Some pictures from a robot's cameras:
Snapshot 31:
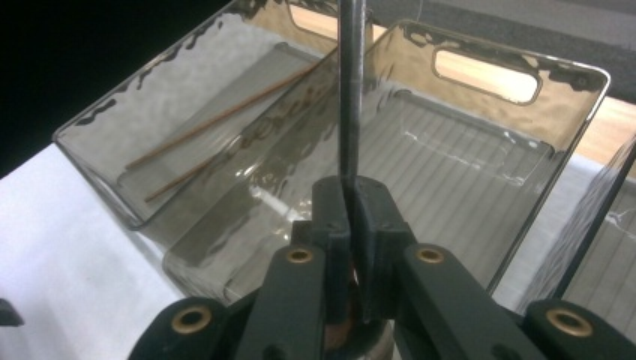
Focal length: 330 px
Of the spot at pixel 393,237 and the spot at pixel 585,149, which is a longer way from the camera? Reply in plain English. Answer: The farther one is the spot at pixel 585,149.
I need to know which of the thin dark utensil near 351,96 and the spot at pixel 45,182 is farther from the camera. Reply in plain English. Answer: The spot at pixel 45,182 is farther.
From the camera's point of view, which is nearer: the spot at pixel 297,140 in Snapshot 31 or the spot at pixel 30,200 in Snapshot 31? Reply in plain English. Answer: Looks like the spot at pixel 297,140 in Snapshot 31.
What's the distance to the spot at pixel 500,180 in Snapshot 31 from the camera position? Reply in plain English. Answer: Around 0.259 m.
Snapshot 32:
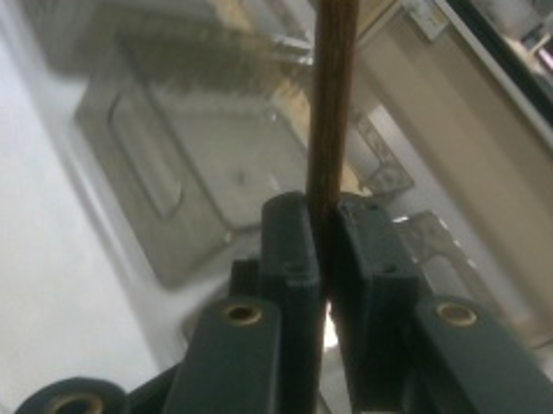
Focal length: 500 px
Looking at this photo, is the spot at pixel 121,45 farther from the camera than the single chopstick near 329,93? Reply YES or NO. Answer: YES
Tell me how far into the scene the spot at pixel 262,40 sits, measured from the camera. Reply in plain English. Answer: About 0.454 m from the camera.
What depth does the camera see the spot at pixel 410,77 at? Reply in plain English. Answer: 1.739 m.
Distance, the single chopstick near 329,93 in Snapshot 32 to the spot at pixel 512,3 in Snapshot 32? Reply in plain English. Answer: ~1.853 m
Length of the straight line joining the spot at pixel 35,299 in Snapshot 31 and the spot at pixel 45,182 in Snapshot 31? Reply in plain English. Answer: Close to 0.139 m.
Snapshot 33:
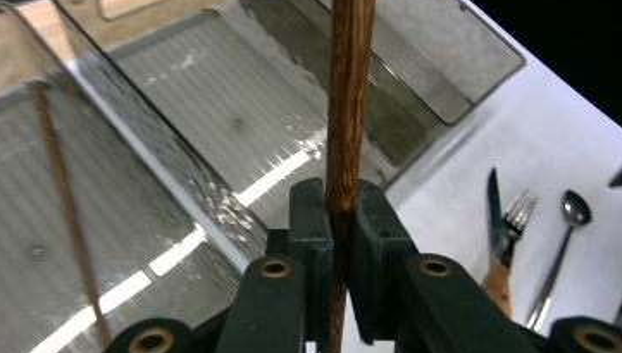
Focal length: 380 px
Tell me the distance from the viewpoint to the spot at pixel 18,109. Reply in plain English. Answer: It's about 0.285 m away.
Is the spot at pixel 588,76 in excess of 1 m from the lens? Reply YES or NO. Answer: NO
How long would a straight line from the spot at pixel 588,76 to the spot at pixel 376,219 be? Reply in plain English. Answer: It's about 0.763 m.
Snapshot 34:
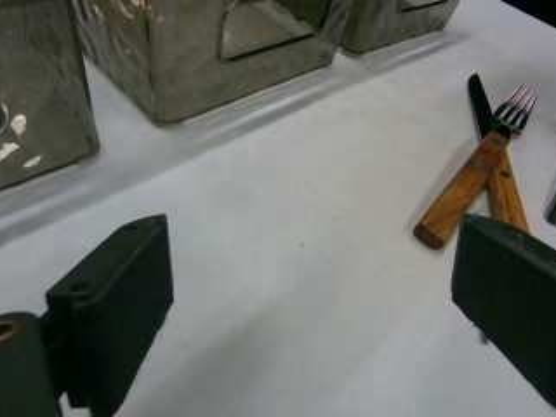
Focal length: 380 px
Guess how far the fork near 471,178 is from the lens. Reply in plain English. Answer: I'd say 0.205 m.
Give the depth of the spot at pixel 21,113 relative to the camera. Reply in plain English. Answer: Maybe 0.144 m.
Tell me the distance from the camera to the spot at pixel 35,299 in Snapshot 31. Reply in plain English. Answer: Around 0.281 m.
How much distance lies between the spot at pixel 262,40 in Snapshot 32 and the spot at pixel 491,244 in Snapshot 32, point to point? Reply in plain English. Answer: The distance is about 1.410 m.
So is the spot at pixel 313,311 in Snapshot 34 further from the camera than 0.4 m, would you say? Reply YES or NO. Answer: NO
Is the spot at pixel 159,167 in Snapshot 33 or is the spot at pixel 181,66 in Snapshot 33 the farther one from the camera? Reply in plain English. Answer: The spot at pixel 181,66 in Snapshot 33.
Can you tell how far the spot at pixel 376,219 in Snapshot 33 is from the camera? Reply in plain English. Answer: I'd say 0.082 m.
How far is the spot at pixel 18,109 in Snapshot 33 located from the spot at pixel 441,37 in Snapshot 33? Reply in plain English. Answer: It comes to 0.414 m.
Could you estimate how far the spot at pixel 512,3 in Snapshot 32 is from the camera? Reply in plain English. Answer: The depth is 1.641 m.
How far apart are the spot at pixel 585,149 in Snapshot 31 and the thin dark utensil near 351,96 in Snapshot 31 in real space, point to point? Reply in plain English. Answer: Approximately 0.274 m.
